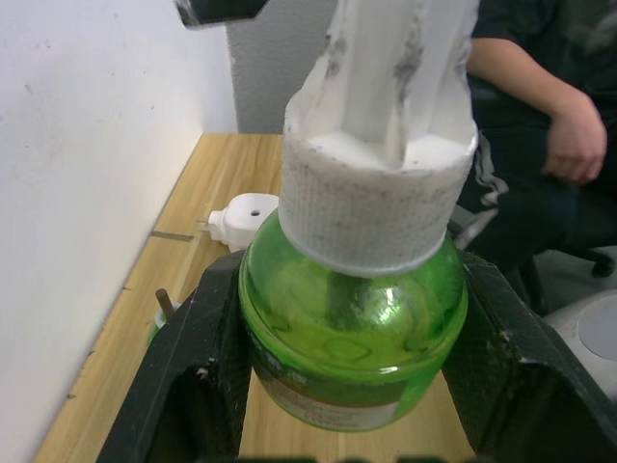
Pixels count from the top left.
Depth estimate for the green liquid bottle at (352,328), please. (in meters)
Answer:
That's 0.058 m.
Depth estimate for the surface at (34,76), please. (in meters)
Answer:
That's 0.233 m.
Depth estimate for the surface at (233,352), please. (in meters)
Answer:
That's 0.066 m.
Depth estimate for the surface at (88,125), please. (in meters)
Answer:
That's 0.289 m.
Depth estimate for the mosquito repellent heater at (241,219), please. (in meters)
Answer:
That's 0.350 m.
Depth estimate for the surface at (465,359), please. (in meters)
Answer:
That's 0.071 m.
